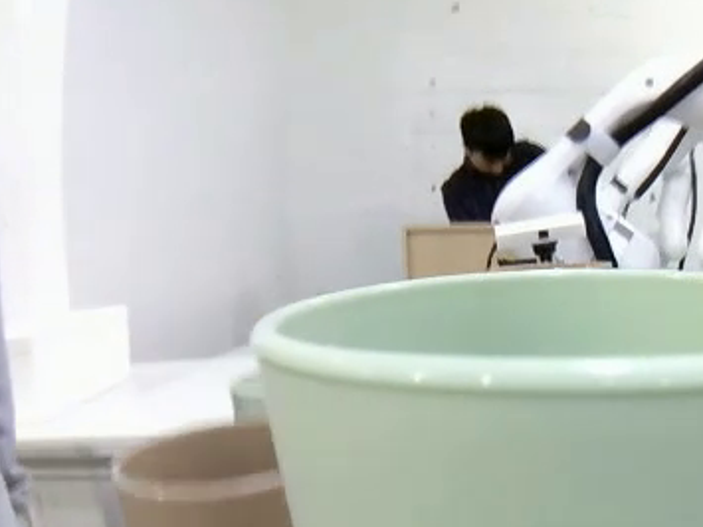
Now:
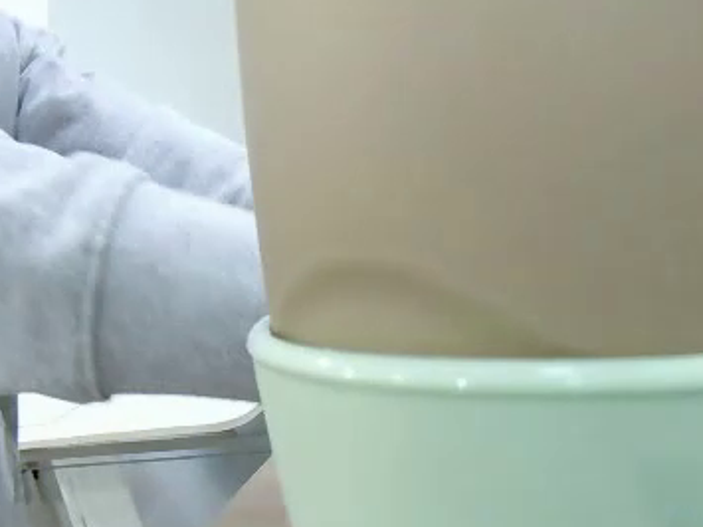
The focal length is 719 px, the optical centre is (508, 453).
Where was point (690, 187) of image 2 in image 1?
out of view
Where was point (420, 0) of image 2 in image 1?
out of view
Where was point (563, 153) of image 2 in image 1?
out of view
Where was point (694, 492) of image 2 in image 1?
out of view
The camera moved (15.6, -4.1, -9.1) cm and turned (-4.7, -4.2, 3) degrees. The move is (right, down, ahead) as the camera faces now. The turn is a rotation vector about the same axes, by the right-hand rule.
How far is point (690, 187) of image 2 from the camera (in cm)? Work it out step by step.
In image 1: out of view, so can't triangulate
Depth by eye ~ 5.3 cm
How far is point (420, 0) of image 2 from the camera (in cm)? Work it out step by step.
In image 1: out of view, so can't triangulate
Depth by eye ~ 4.8 cm
